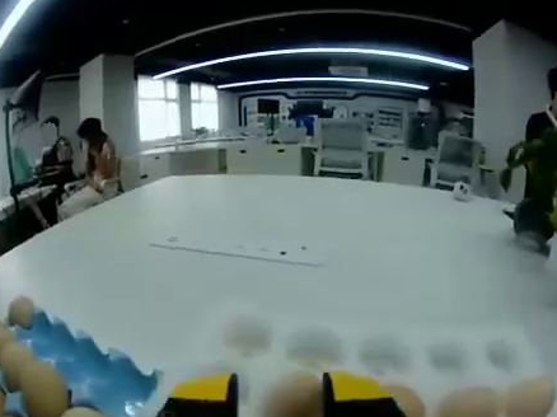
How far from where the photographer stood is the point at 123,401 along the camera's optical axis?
0.408ft

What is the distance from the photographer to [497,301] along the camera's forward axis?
0.232m

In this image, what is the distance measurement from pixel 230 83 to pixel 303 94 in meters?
1.814

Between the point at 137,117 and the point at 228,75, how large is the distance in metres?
2.844

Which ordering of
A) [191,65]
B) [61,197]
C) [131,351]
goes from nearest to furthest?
[131,351] < [61,197] < [191,65]

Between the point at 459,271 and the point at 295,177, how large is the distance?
0.671 metres

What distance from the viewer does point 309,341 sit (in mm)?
201

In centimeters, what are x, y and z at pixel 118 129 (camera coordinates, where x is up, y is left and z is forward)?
(138.3, 254.8, 364.5)

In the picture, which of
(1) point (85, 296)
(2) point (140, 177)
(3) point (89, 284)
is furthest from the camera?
(2) point (140, 177)

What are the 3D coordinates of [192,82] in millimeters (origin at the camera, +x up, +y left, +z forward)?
(3180, 2069, 5822)

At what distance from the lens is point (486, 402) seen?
0.271ft

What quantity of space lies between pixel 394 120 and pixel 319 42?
8.959ft

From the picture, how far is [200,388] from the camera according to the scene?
78 mm

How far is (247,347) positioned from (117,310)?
17.0 centimetres

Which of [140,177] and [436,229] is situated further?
[140,177]

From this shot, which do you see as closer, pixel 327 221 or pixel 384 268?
pixel 384 268

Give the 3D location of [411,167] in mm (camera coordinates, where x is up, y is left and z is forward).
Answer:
(413, -1204, 2217)

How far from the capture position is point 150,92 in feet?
16.149

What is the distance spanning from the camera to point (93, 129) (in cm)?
174.9

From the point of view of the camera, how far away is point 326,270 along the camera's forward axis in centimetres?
32.8

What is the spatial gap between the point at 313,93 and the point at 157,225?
20.750 feet

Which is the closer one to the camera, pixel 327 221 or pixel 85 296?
pixel 85 296

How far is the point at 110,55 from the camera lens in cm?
311.4
